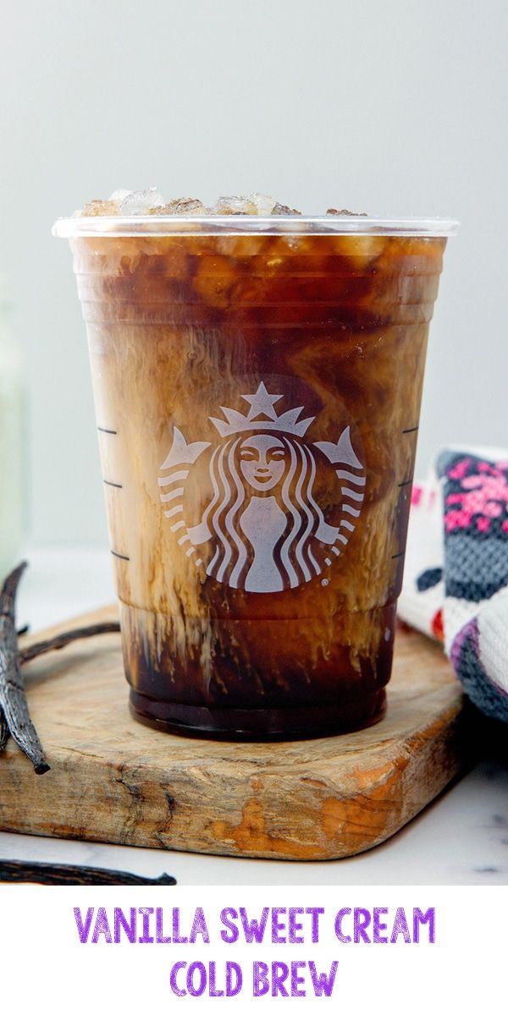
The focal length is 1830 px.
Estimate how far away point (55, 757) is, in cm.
44.5
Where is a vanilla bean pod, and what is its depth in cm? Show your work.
Position in the image: (66, 639)
Edges: (19, 655), (117, 622)
Apparent size = sqrt((117 - 19)**2 + (655 - 622)**2) = 103 px
Actual size ~ 3.0 cm
Depth = focal length * actual size / apparent size = 1830 * 3.0 / 103 = 53.3 cm
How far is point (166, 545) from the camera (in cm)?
45.4
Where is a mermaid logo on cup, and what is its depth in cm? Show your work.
Position in the image: (262, 497)
Edges: (158, 483), (360, 507)
Apparent size = sqrt((360 - 158)**2 + (507 - 483)**2) = 203 px
Actual size ~ 4.9 cm
Depth = focal length * actual size / apparent size = 1830 * 4.9 / 203 = 44.2 cm
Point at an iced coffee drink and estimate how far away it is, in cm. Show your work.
Position in the image: (255, 452)
Edges: (247, 200), (267, 736)
Apparent size = sqrt((267 - 247)**2 + (736 - 200)**2) = 536 px
Actual size ~ 13.1 cm
Depth = focal length * actual size / apparent size = 1830 * 13.1 / 536 = 44.7 cm
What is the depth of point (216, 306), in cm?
43.3
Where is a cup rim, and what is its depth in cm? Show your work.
Position in the image: (250, 227)
Edges: (55, 227), (457, 227)
Apparent size = 457 - 55 = 402 px
Actual size ~ 9.5 cm
Depth = focal length * actual size / apparent size = 1830 * 9.5 / 402 = 43.2 cm
